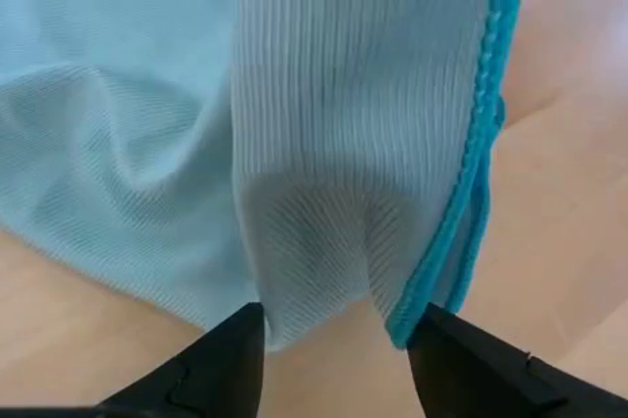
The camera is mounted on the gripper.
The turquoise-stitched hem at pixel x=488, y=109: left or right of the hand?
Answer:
I'd say right.
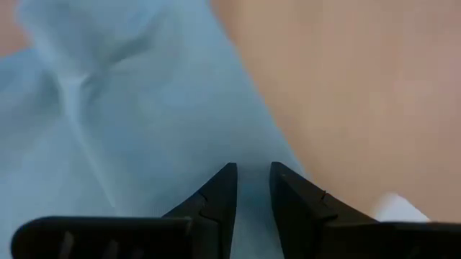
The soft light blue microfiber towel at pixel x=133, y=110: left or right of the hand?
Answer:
I'd say left.
